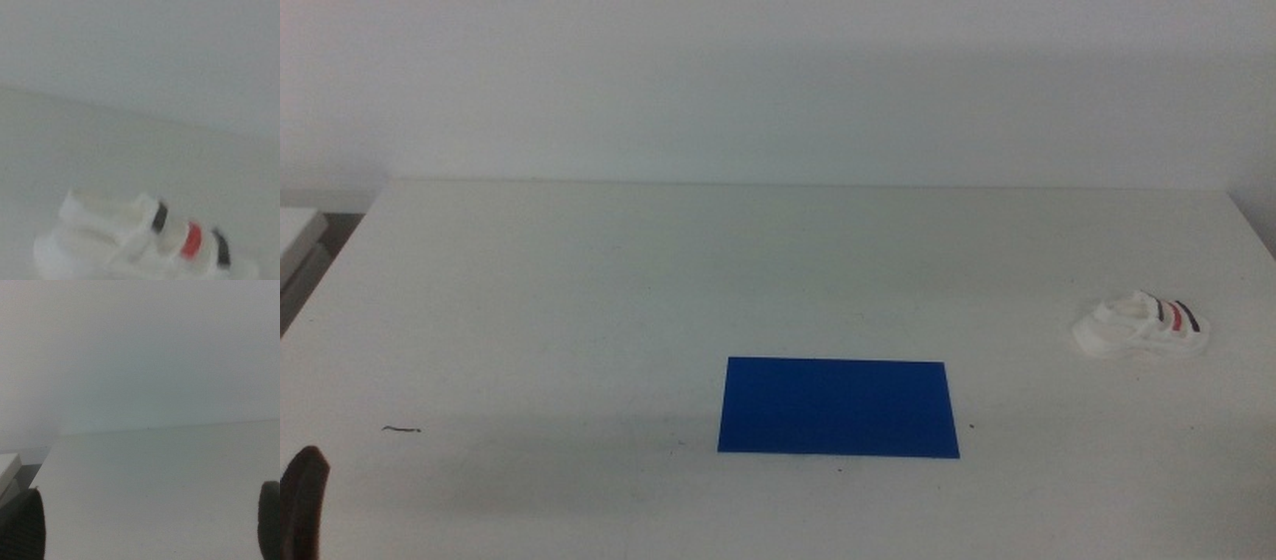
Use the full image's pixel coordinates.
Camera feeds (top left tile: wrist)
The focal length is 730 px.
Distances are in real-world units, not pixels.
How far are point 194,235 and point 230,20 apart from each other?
0.257m

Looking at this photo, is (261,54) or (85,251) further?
(261,54)

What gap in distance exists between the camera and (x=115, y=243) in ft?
1.345

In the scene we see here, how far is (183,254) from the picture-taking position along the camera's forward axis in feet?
1.321

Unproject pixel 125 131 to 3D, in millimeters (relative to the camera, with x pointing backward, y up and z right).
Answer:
(-600, 7, -12)

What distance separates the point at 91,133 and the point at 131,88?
7.5 cm

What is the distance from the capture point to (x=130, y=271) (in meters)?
0.407

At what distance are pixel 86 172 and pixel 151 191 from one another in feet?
0.161

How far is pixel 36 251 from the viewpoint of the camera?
0.419 meters

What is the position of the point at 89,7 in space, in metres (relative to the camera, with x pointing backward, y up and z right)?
(-0.609, 0.109, -0.042)

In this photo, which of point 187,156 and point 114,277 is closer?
point 114,277

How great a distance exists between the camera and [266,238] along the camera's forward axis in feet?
1.617

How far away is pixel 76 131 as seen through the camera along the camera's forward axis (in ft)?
1.908

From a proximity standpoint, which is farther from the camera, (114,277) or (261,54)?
(261,54)

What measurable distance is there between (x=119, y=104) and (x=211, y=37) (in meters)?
0.098

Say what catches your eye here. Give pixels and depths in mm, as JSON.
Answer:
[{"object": "shoe", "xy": [146, 258], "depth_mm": 406}]

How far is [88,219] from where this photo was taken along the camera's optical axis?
40.9 cm

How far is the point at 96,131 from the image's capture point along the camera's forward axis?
589mm
